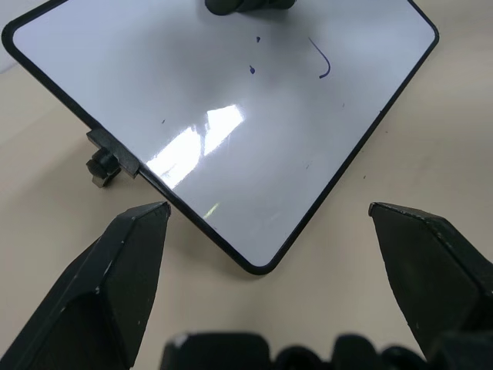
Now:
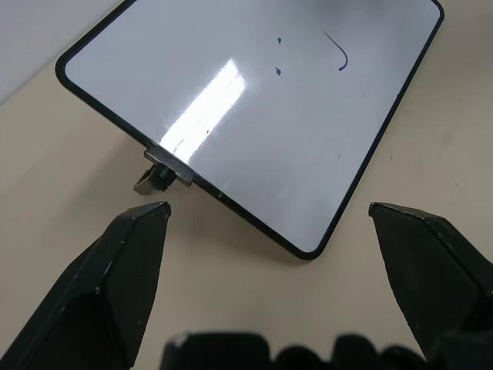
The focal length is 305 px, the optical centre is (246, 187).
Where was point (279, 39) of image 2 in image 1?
[257, 38]
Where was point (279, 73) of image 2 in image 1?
[252, 72]
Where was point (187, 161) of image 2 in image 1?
[135, 150]
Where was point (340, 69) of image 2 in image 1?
[320, 77]
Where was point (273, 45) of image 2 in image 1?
[251, 43]
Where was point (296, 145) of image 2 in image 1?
[262, 149]
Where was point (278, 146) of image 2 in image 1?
[242, 147]
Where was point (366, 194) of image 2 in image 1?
[334, 212]
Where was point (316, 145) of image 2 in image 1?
[284, 152]
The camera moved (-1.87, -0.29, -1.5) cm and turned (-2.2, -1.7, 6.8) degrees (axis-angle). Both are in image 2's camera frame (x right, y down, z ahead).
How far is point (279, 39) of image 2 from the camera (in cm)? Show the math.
Same point in image 1: (257, 38)
Lens distortion: small
Without the rotation = (257, 38) rotated by (2.2, 1.7, -6.8) degrees = (248, 22)
Parallax in x = 248 - 279 = -31 px
Pixels from centre = 248 - 246 = 2 px
Depth = (focal length * move right - pixels from centre * move ahead) / parallax = (305 * (-1.87) - 2 * (-1.5)) / (-31) = (-570.35 - (-3)) / (-31) = -567.35 / (-31) = 18.3 cm
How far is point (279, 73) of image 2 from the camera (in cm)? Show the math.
Same point in image 1: (252, 72)
Lens distortion: small
Without the rotation = (252, 72) rotated by (2.2, 1.7, -6.8) degrees = (247, 58)
Parallax in x = 247 - 279 = -32 px
Pixels from centre = 247 - 246 = 1 px
Depth = (focal length * move right - pixels from centre * move ahead) / parallax = (305 * (-1.87) - 1 * (-1.5)) / (-32) = (-570.35 - (-1.5)) / (-32) = -568.85 / (-32) = 17.8 cm
